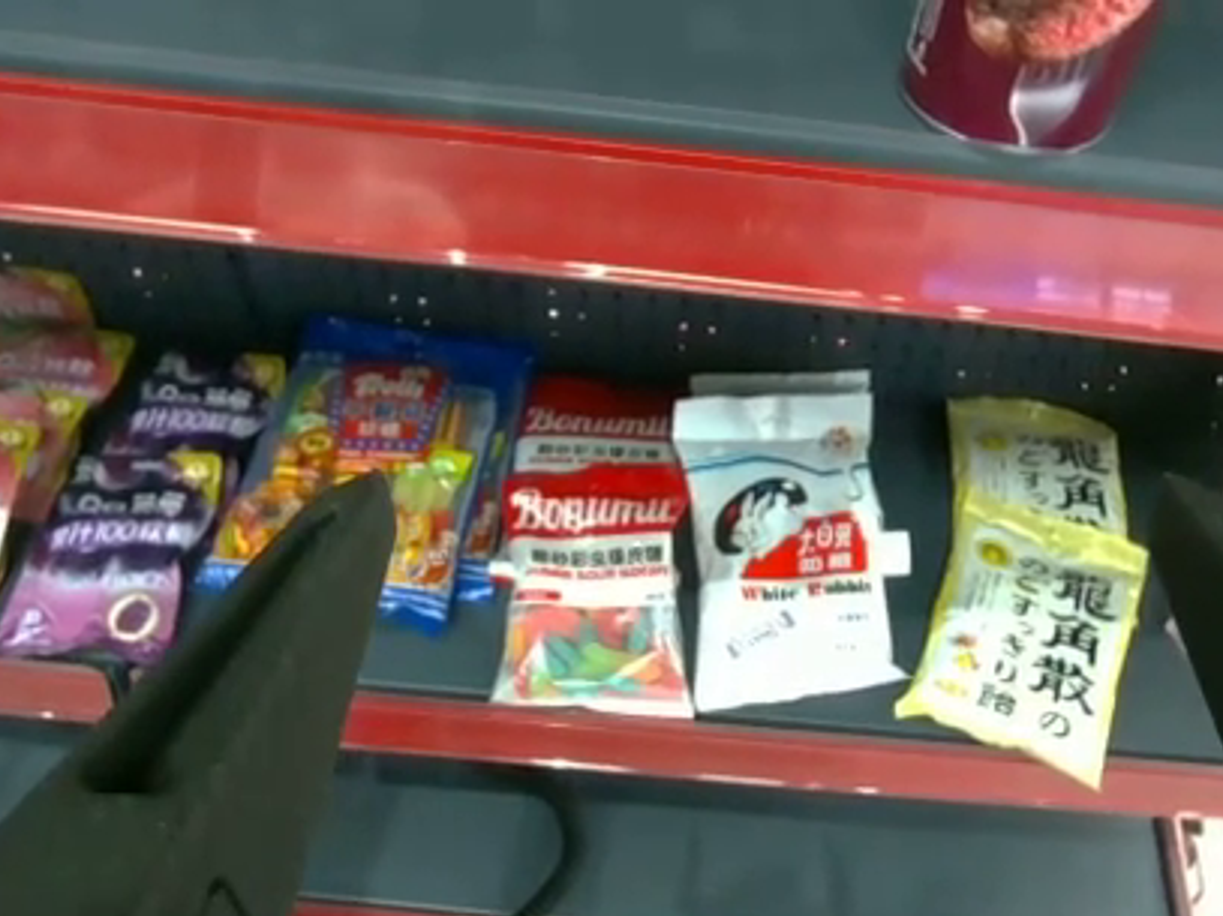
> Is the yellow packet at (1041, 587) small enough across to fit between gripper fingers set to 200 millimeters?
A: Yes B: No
A
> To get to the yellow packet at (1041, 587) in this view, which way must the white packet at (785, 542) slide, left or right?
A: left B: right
B
